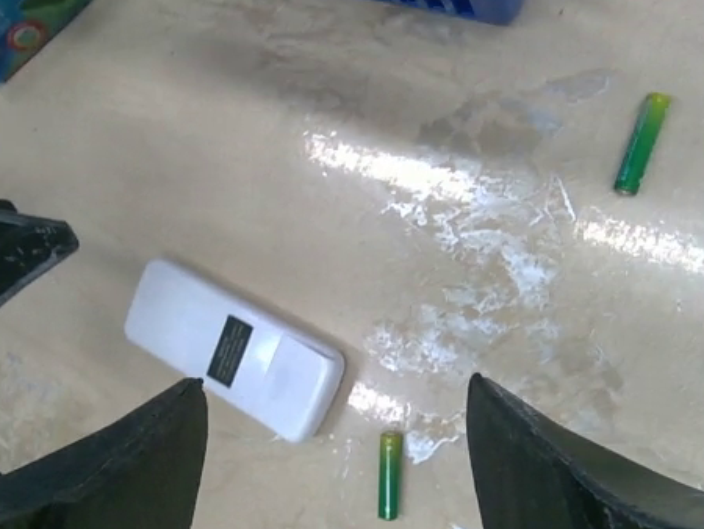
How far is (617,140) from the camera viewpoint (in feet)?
0.933

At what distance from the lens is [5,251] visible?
8.92 inches

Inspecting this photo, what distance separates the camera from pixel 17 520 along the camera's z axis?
63 millimetres

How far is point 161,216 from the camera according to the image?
1.228 feet

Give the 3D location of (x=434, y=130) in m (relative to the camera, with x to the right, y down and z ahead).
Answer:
(0.041, -0.066, 0.316)

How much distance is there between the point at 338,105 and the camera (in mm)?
336

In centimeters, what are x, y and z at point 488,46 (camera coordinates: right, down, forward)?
(6.6, -10.5, 30.9)

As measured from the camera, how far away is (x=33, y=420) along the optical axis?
0.404 m

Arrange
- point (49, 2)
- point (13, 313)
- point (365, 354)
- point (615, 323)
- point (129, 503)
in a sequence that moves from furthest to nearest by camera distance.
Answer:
point (13, 313)
point (49, 2)
point (365, 354)
point (615, 323)
point (129, 503)

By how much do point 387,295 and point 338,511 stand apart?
4.66 inches

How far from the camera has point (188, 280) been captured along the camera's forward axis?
0.344 m

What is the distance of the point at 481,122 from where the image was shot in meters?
0.308

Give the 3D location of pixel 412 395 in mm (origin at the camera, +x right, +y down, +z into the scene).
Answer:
(31, 66, 309)

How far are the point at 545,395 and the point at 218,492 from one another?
193 mm

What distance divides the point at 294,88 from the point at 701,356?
0.794 feet

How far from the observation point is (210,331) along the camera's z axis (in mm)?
335

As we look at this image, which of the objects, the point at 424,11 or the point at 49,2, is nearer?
the point at 424,11

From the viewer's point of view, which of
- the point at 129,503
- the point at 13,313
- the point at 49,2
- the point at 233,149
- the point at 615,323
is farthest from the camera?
the point at 13,313

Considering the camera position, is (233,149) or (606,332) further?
(233,149)

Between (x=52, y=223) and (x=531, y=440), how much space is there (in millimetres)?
207

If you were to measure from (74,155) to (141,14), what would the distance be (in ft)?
0.323

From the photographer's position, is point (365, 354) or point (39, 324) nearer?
point (365, 354)

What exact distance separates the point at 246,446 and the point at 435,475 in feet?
0.361
